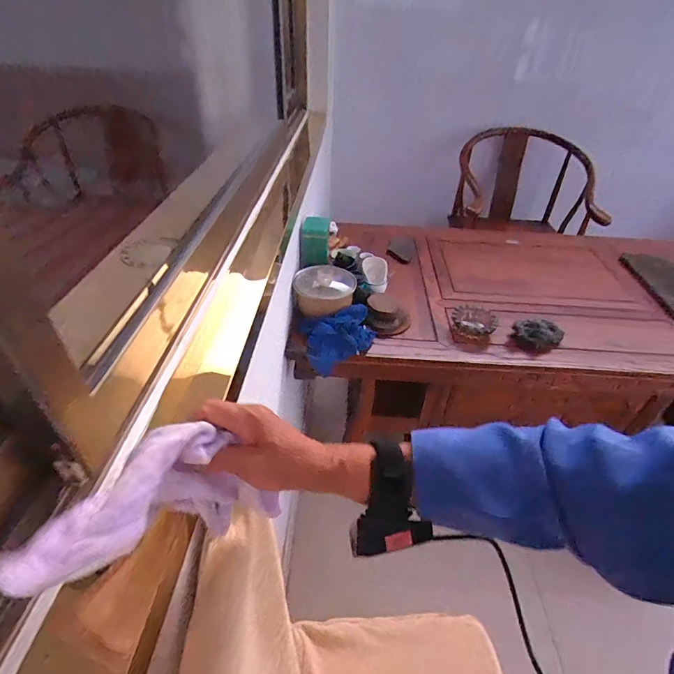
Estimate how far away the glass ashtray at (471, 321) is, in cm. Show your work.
Opposite edges: (450, 317), (498, 324)
Actual size ≈ 13.0 cm
Size in pixels = √((498 − 450)² + (324 − 317)²) = 49 px
Focal length ≈ 400 px
Depth = focal length × actual size / size in pixels = 400 × 13.0 / 49 = 106.1 cm
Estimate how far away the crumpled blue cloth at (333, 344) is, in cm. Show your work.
Opposite edges: (306, 352), (375, 333)
Actual size ≈ 18.3 cm
Size in pixels = √((375 − 306)² + (352 − 333)²) = 72 px
Depth = focal length × actual size / size in pixels = 400 × 18.3 / 72 = 101.7 cm
